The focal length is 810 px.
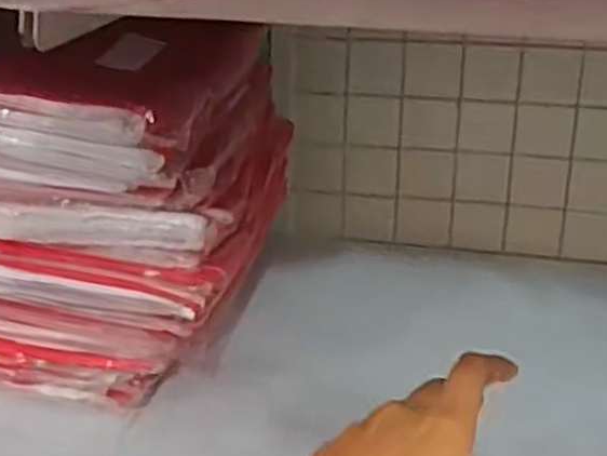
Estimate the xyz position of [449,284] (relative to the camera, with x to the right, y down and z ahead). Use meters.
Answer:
(0.120, 0.045, 0.681)

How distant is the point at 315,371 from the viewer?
1.932 feet

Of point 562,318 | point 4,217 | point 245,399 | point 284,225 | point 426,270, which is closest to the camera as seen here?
point 4,217

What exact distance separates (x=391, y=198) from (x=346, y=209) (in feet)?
0.151

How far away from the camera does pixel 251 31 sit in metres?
0.638

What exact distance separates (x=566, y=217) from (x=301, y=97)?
264 mm

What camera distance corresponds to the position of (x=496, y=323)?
62.5cm

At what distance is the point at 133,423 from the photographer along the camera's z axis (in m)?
0.522

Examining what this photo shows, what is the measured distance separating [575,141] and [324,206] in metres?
0.240

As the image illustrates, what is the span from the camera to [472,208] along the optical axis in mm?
755

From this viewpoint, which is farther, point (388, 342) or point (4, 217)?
point (388, 342)

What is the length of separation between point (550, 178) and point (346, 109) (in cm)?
19.3

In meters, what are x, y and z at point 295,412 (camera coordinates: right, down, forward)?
(-0.005, 0.120, 0.563)

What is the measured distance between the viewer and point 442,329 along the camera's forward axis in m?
0.624

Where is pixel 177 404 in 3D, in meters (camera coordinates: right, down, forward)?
(-0.081, 0.111, 0.542)

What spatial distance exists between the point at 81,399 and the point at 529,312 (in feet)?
1.105

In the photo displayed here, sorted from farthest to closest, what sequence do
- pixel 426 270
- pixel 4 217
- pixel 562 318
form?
pixel 426 270 → pixel 562 318 → pixel 4 217

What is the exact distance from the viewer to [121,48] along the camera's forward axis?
0.562m

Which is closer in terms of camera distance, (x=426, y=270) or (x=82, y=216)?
(x=82, y=216)

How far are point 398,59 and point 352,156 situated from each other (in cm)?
10.2

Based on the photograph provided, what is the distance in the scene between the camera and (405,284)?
2.235 ft

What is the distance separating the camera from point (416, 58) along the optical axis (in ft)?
2.328

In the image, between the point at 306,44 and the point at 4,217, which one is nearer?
the point at 4,217
